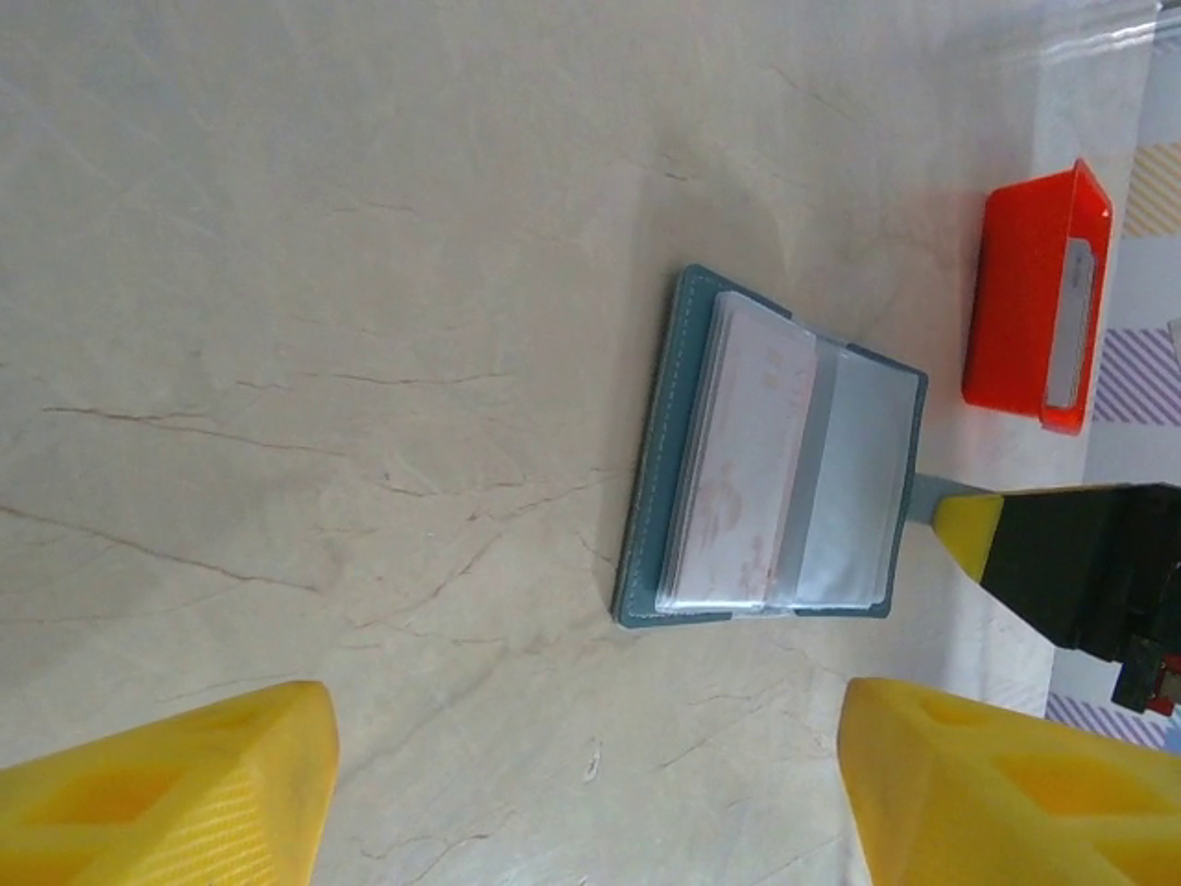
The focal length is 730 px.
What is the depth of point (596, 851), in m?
0.212
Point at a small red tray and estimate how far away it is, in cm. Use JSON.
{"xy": [1030, 296], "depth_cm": 35.5}
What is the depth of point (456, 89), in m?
0.150
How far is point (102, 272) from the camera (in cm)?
11.0
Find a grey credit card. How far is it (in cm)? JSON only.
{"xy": [1073, 329], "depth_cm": 38.3}
